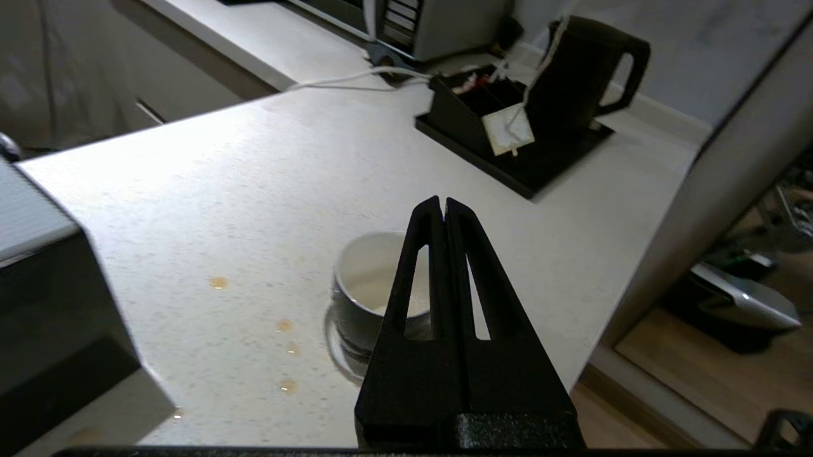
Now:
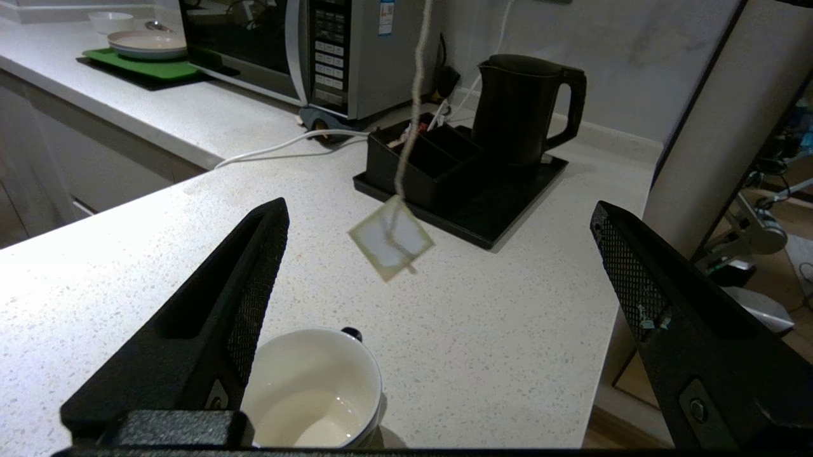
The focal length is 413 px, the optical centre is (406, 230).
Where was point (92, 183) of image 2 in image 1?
[158, 87]
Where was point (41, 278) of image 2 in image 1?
[156, 165]
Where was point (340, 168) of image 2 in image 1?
[402, 106]
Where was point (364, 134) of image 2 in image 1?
[426, 77]
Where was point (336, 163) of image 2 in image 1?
[398, 101]
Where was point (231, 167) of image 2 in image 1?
[304, 91]
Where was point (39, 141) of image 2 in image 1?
[113, 41]
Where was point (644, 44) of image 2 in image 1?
[717, 22]
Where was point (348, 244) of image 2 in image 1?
[407, 175]
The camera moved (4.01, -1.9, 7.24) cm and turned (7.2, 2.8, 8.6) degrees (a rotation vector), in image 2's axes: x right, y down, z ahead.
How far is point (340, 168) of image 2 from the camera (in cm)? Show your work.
Match in image 1: (402, 106)
Lens distortion: small
Corrected for the turn = (402, 106) rotated by (-7.2, -2.8, -8.6) degrees = (368, 164)
Parallax in x = 368 - 340 = 28 px
Pixels from centre = 368 - 406 = -38 px
Depth = (focal length · move right - pixels from centre · move ahead) / parallax = (413 · 4.01 - (-38) · 7.24) / 28 = (1656.13 - (-275.12)) / 28 = 1931.25 / 28 = 69.0 cm
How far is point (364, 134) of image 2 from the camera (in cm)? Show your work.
Match in image 1: (426, 77)
Lens distortion: small
Corrected for the turn = (426, 77) rotated by (-7.2, -2.8, -8.6) degrees = (387, 134)
Parallax in x = 387 - 364 = 23 px
Pixels from centre = 387 - 406 = -19 px
Depth = (focal length · move right - pixels from centre · move ahead) / parallax = (413 · 4.01 - (-19) · 7.24) / 23 = (1656.13 - (-137.56)) / 23 = 1793.69 / 23 = 78.0 cm
